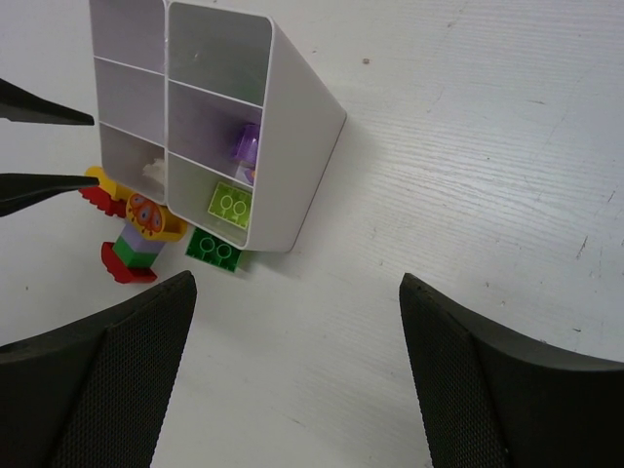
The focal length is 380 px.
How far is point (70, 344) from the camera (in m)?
0.078
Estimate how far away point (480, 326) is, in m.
0.094
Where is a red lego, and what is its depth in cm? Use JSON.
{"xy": [124, 275], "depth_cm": 40.1}
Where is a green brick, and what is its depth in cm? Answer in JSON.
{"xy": [133, 258], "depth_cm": 40.1}
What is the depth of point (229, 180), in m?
0.367
